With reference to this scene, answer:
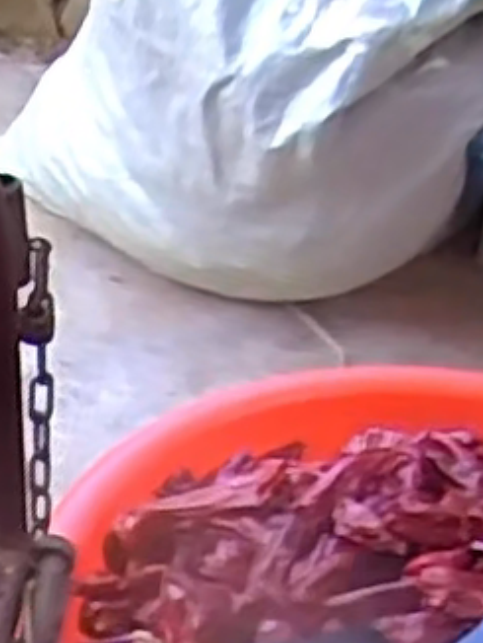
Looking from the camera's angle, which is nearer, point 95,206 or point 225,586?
point 225,586

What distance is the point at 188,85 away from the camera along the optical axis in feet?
4.06

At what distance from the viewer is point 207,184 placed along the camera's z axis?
1290 millimetres

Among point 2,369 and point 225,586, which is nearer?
point 2,369

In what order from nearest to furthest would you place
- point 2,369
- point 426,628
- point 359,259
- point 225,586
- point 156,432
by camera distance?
point 2,369, point 426,628, point 225,586, point 156,432, point 359,259

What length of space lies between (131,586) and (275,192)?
532 mm

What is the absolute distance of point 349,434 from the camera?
0.99 m

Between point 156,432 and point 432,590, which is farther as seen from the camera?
point 156,432

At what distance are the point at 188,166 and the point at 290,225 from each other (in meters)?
0.13

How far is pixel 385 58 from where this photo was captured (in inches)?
45.70

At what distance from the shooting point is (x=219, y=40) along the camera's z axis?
1198 millimetres

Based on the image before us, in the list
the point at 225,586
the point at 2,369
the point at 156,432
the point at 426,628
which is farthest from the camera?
the point at 156,432

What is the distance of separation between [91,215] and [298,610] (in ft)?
2.77

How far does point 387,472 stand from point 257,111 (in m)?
0.46

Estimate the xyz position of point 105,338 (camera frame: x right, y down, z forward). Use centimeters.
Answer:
(-15.0, 1.9, 139.1)

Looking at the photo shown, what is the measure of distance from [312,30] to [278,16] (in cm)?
3.2

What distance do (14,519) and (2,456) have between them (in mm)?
32

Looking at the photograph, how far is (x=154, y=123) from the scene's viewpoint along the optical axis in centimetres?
130.6

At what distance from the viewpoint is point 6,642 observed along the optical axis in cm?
49.2

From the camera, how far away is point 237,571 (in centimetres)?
79.2

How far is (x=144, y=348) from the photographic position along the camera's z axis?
4.522 ft

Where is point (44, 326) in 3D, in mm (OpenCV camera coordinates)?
(-75, 2, 477)

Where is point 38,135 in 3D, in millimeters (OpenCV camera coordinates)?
(-238, -218, 1482)
